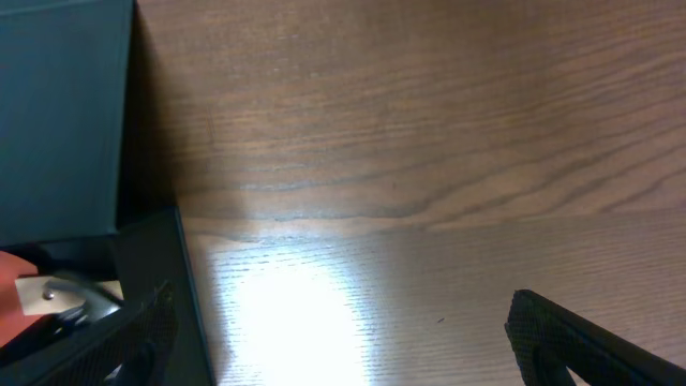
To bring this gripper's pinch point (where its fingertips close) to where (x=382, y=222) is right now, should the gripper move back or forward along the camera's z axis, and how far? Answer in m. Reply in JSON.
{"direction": "forward", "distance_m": 0.198}

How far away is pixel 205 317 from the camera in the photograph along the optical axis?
12.27 inches

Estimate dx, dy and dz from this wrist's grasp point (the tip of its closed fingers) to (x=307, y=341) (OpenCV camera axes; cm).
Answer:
(-2.9, 10.1, 21.9)

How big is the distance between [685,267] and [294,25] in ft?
1.257

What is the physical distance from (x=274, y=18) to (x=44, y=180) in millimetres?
195

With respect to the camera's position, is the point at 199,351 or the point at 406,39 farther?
the point at 199,351

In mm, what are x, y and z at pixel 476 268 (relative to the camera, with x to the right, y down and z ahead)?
(118, 66, 299)

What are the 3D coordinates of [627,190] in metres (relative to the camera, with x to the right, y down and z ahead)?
(0.237, -0.001, 0.284)

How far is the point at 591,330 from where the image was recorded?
0.233ft

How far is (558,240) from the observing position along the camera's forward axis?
0.961ft

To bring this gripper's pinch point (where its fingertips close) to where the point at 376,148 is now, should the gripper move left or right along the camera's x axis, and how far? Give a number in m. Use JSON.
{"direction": "right", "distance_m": 0.030}

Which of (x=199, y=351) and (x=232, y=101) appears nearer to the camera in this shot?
(x=232, y=101)

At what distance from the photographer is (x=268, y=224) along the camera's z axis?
0.295 meters

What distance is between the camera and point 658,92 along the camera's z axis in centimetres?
27.0

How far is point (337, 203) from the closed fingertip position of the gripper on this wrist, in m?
0.198

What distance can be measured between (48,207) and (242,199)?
0.127 metres

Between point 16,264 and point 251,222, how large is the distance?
0.205 meters

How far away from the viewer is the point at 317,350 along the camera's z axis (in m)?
0.316

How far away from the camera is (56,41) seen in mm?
259

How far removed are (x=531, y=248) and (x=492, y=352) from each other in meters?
0.102

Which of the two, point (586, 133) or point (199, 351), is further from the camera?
point (199, 351)

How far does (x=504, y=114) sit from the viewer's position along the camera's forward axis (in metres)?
0.275

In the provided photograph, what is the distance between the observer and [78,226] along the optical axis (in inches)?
8.46

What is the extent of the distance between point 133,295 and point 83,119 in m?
0.125

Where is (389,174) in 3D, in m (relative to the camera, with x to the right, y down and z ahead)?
(0.041, -0.014, 0.286)
